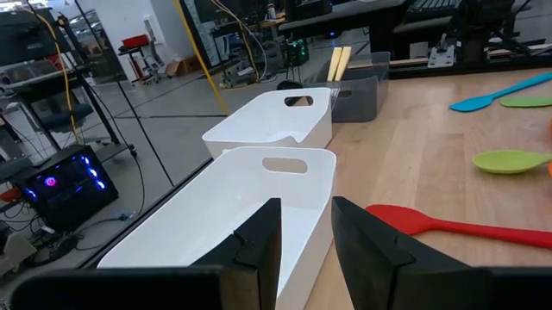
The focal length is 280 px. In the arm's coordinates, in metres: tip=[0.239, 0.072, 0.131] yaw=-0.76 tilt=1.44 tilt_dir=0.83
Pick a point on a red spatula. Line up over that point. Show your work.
Red spatula: pixel (448, 226)
Going straight down, the gripper lands: below the image
Gap right in the image ≈ 0.123 m
Gap up in the image ≈ 0.111 m
Image right, in the arm's axes = (cos(yaw), sin(yaw)) = (cos(-0.76), sin(-0.76)) = (0.725, -0.689)
Image up, in the arm's axes = (-sin(yaw), cos(yaw)) = (0.689, 0.725)
Move = gap right × image right + gap up × image up = 0.123 × (0.725, -0.689) + 0.111 × (0.689, 0.725) = (0.166, -0.004) m
Goal = tip + move = (0.239, 0.072) + (0.166, -0.004) = (0.405, 0.068) m
Distance to move = √(0.166² + (-0.004)²) = 0.166 m
Lined up before moving (within 0.02 m)? 0.166 ≥ 0.02, so no
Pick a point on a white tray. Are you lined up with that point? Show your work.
White tray: pixel (234, 211)
Going straight down, the gripper lands: below the image
Gap right in the image ≈ -0.092 m
Gap up in the image ≈ 0.178 m
Image right, in the arm's axes = (cos(yaw), sin(yaw)) = (cos(-0.76), sin(-0.76)) = (0.725, -0.689)
Image up, in the arm's axes = (-sin(yaw), cos(yaw)) = (0.689, 0.725)
Move = gap right × image right + gap up × image up = -0.092 × (0.725, -0.689) + 0.178 × (0.689, 0.725) = (0.056, 0.192) m
Goal = tip + move = (0.239, 0.072) + (0.056, 0.192) = (0.295, 0.264) m
Distance to move = √(0.056² + 0.192²) = 0.200 m
Lined up (within 0.02 m)? 0.200 ≥ 0.02, so no
